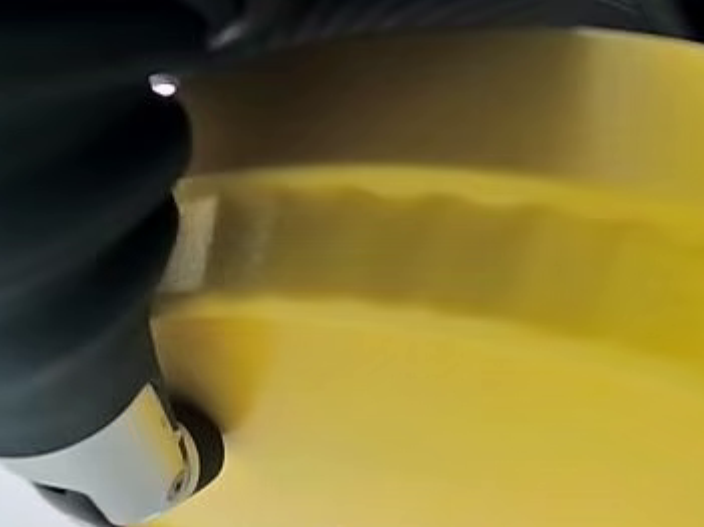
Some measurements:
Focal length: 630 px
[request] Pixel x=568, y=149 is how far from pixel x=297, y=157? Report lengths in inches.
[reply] Straight line: 1.2 in.
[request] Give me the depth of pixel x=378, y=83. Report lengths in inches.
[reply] Somewhere near 3.3 in.
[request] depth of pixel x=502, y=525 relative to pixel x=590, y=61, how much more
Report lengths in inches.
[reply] 1.3 in more distance.
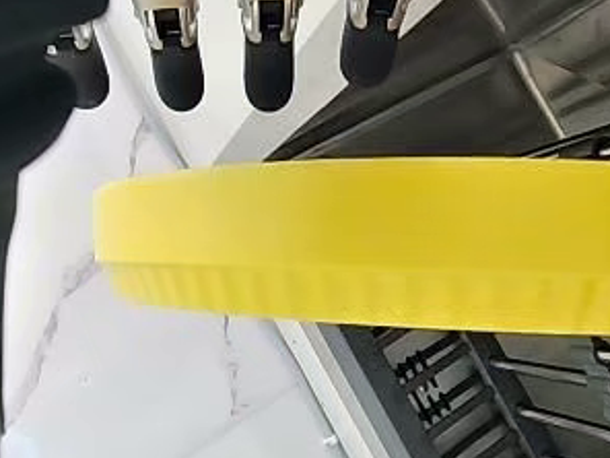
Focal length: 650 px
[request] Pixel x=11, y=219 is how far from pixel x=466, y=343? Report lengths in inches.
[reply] Straight line: 13.9 in.
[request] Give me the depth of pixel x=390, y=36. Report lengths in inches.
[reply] Somewhere near 5.9 in.
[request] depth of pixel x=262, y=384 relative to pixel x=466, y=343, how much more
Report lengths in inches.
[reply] 5.5 in more distance.
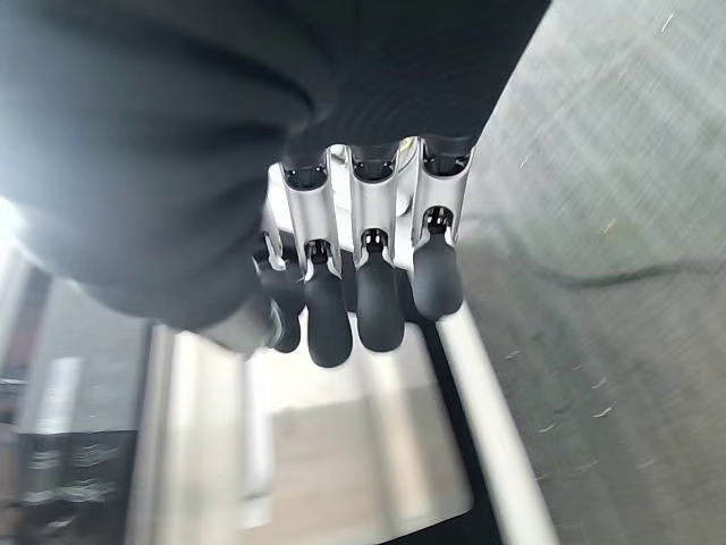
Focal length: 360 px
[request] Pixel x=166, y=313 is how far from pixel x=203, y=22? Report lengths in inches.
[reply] Straight line: 2.1 in.
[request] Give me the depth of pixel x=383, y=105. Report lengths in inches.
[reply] Somewhere near 2.9 in.
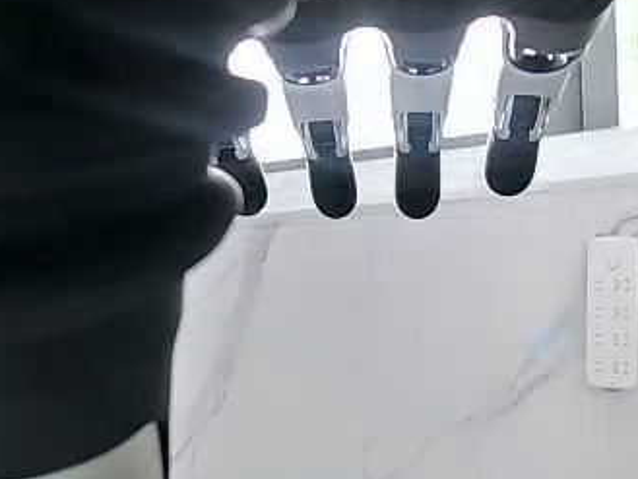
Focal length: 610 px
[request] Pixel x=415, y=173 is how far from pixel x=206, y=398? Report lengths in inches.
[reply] Straight line: 33.7 in.
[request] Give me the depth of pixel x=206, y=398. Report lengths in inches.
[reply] Somewhere near 38.2 in.
